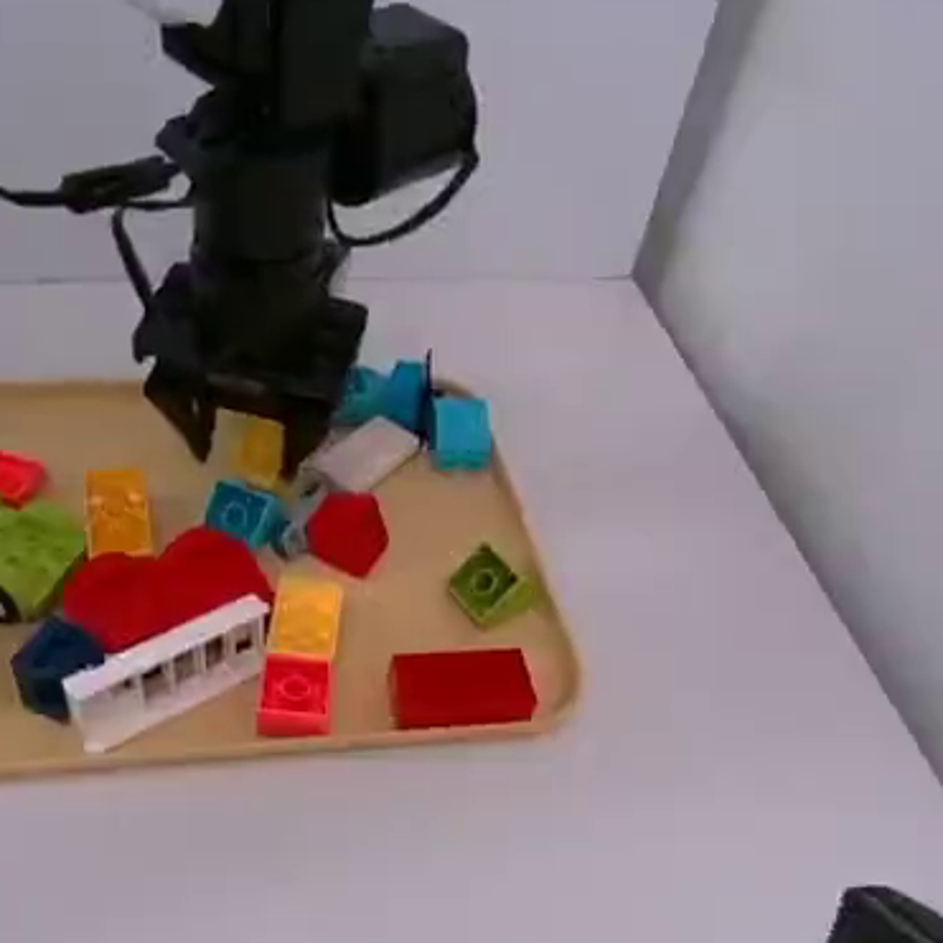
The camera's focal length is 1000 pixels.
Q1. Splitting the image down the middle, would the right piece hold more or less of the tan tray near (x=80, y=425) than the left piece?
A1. Less.

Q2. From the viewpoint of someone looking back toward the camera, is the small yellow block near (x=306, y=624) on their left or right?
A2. Right.

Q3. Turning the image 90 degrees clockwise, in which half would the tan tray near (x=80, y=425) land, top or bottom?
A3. Top.

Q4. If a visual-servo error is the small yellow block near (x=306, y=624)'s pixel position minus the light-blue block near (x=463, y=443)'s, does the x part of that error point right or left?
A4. Left.

